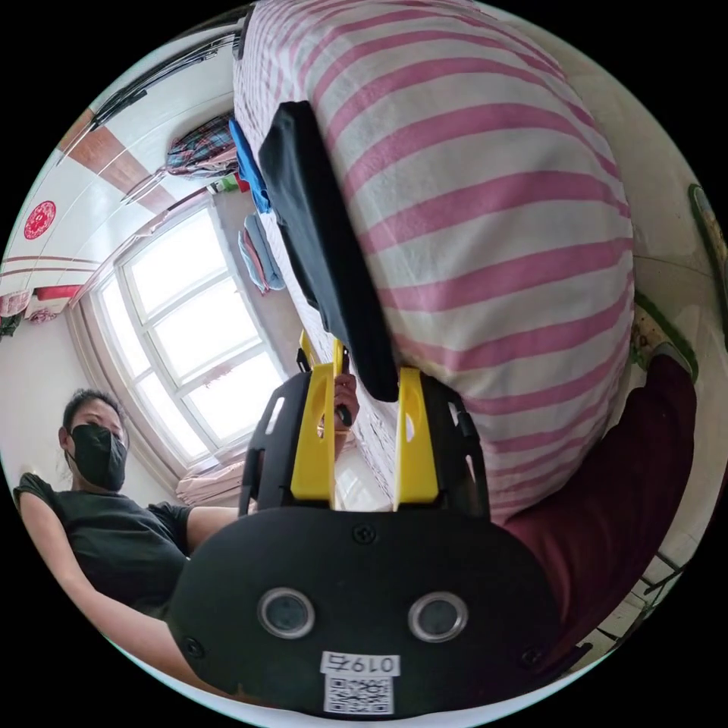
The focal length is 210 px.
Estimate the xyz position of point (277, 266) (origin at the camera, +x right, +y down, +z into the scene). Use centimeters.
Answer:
(-65.4, -75.1, 138.3)

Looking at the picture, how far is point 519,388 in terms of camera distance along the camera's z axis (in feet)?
0.325

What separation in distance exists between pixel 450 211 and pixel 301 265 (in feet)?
1.146

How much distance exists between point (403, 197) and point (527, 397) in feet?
0.397

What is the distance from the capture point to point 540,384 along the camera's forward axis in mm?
94

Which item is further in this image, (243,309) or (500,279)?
(243,309)

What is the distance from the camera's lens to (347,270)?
5.14 inches

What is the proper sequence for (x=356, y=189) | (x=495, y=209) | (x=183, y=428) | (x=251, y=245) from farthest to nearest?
(x=183, y=428)
(x=251, y=245)
(x=356, y=189)
(x=495, y=209)

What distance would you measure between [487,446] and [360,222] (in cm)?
16.6

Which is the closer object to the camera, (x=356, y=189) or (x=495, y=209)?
(x=495, y=209)

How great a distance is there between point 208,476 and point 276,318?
6.780ft

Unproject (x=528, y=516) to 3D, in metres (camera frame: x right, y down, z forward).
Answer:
(0.183, 0.167, 0.163)

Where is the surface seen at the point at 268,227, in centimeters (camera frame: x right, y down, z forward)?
(-52.4, -75.0, 91.1)

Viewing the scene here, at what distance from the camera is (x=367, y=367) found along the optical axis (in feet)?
0.543

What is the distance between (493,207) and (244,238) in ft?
5.824

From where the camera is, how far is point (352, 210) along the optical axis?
10.7 centimetres

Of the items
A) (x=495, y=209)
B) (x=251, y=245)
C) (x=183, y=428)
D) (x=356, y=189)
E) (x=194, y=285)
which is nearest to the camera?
(x=495, y=209)

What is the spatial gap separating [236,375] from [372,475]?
5.983ft

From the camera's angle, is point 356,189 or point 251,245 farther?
point 251,245

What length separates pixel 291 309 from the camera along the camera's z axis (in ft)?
6.414

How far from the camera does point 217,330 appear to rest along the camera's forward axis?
1899 mm

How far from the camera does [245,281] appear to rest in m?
1.747

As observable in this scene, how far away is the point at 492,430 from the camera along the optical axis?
12.0cm
